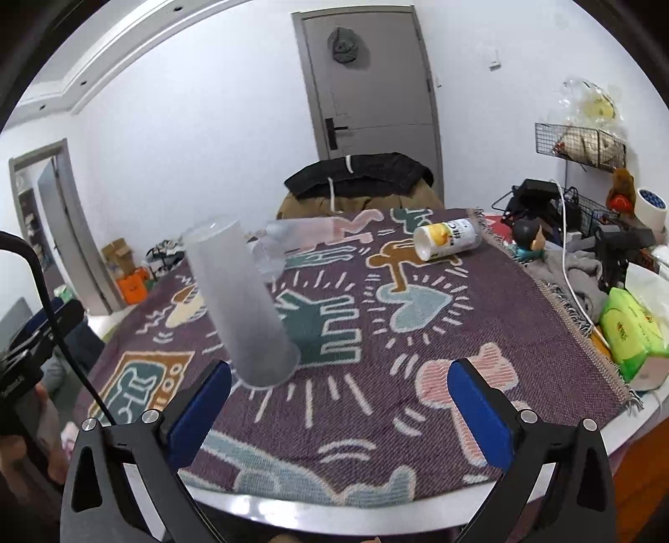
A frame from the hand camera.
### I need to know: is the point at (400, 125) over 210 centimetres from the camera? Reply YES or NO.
NO

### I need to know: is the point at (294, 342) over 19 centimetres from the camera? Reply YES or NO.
YES

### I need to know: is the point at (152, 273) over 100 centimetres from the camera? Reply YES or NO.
YES

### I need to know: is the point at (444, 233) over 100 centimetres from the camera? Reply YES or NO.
NO

